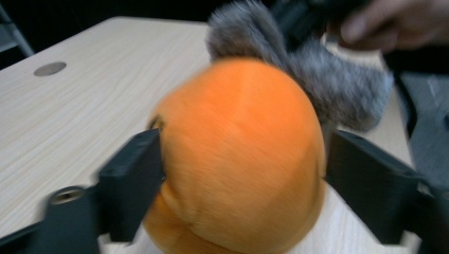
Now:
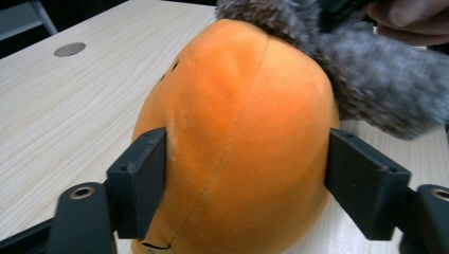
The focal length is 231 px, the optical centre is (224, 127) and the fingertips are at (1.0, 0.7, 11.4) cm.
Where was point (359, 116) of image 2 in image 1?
[326, 118]
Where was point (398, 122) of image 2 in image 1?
[351, 120]
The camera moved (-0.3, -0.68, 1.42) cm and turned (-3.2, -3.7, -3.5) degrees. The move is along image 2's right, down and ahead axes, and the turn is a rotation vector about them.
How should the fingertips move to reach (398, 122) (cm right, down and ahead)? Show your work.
In image 1: (351, 120)
Lens distortion: small
Corrected for the turn = (351, 120) rotated by (3.2, 3.7, 3.5) degrees = (372, 115)
Shift in x = 372 - 398 = -26 px
Pixels from centre = 372 - 224 = 148 px
Depth = (focal length × move right - pixels from centre × move ahead) / shift = (231 × (-0.3) - 148 × 1.42) / (-26) = (-69.3 - 210.16) / (-26) = -279.46 / (-26) = 10.7 cm
Right of the camera = (x - centre x) × depth / focal length = (398 - 224) × 10.7 / 231 = 8.1 cm
Down from the camera = (y - centre y) × depth / focal length = (122 - 127) × 10.7 / 231 = -0.2 cm
Offset = (right, down, depth) - fingertips = (8.1, -0.2, 10.7) - (1.0, 0.7, 11.4) = (7.1, -0.9, -0.7) cm
Is that point where the fingertips would close? no
